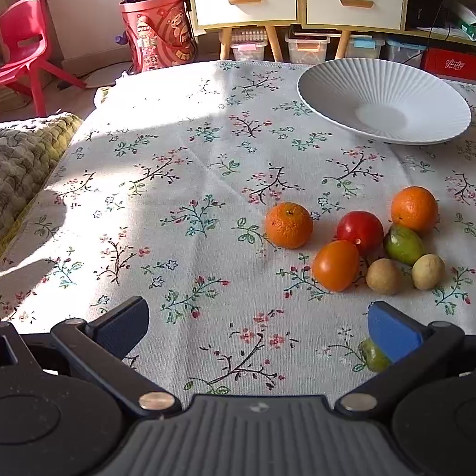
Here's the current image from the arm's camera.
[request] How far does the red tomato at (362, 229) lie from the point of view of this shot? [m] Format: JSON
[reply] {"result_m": 0.245}
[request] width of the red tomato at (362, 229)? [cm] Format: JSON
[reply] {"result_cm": 3.5}
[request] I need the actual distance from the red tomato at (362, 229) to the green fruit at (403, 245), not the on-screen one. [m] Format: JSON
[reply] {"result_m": 0.035}
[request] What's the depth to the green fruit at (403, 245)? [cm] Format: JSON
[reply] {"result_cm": 24.2}
